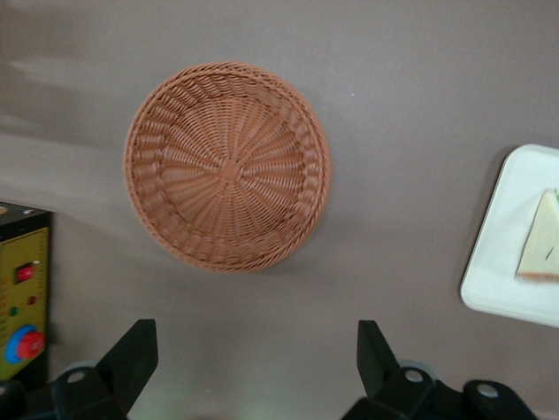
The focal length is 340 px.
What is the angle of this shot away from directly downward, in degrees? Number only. 12
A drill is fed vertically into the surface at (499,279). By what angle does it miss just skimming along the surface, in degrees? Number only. 90
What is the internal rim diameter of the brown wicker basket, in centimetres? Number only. 27.4
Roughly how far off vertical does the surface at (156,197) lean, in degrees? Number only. 38
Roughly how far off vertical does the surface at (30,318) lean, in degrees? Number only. 0
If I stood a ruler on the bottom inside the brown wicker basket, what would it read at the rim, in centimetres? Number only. 4.3
